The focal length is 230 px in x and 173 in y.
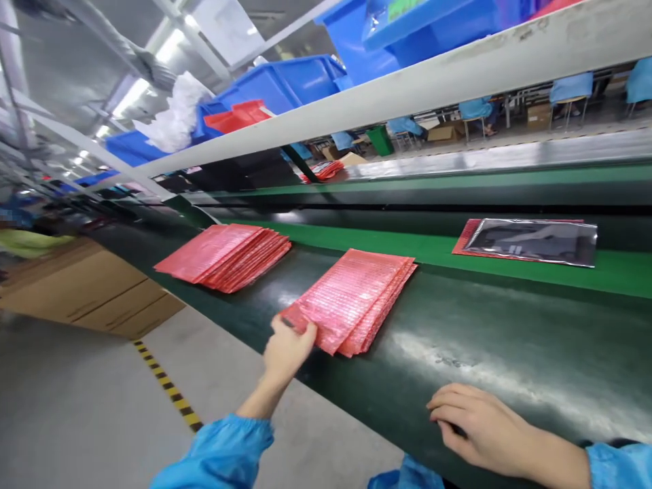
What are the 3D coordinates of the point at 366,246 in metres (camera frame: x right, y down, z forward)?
(0.123, 0.008, 0.728)

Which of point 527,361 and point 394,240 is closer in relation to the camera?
point 527,361

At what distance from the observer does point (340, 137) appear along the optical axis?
3620mm

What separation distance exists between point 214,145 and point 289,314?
50.2cm

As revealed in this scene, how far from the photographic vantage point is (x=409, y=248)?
0.615m

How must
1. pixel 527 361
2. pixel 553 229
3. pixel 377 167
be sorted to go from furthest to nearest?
pixel 377 167, pixel 553 229, pixel 527 361

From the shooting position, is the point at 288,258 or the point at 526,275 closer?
the point at 526,275

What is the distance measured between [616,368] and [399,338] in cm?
34.1

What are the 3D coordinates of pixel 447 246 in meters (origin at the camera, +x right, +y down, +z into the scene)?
(0.316, 0.009, 0.547)

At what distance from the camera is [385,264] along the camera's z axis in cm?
53.5

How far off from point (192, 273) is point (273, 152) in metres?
1.515

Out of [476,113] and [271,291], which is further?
[476,113]

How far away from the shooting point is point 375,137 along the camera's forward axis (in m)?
3.461

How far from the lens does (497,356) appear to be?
0.300 meters

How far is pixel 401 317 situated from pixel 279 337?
0.753 ft

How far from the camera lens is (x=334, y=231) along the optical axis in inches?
33.81

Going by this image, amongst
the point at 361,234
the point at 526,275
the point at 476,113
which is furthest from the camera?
the point at 476,113

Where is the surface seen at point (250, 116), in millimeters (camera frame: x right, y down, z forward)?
(-179, -431, 678)

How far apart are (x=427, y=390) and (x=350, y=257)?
402mm

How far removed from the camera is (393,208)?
916 millimetres

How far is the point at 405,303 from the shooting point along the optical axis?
471 millimetres

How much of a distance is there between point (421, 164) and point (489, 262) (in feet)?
3.022

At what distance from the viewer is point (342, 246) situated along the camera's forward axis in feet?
2.594
